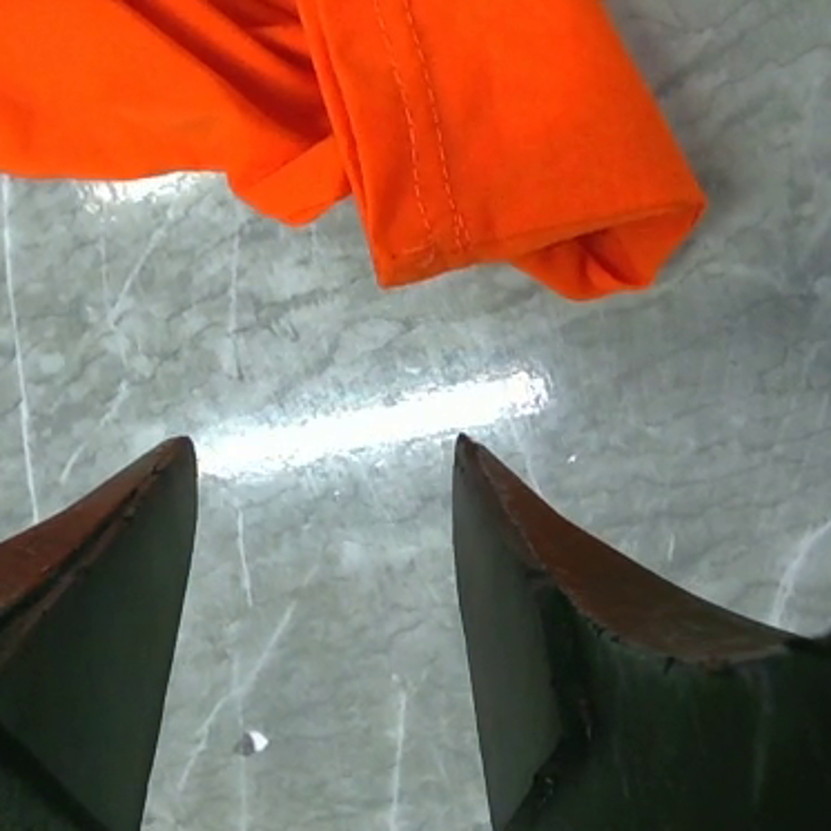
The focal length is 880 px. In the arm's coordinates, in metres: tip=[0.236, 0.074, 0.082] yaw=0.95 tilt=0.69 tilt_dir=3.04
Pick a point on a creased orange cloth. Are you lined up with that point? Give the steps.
Creased orange cloth: at (321, 12)
Where the gripper would land if lowered vertically: (449, 346)
Offset right in the image ≈ -0.016 m
Offset up in the image ≈ 0.074 m
Image right, in the arm's axes = (cos(yaw), sin(yaw)) = (cos(0.95), sin(0.95)) = (0.582, 0.813)
Image up, in the arm's axes = (-sin(yaw), cos(yaw)) = (-0.813, 0.582)
Move = offset right · image right + offset up · image up = -0.016 · (0.582, 0.813) + 0.074 · (-0.813, 0.582) = (-0.069, 0.030) m
Target = tip + move = (0.236, 0.074) + (-0.069, 0.030) = (0.167, 0.104) m
Length of the move = √((-0.069)² + 0.030²) = 0.075 m
Lined up (within 0.02 m)? 0.075 ≥ 0.02, so no
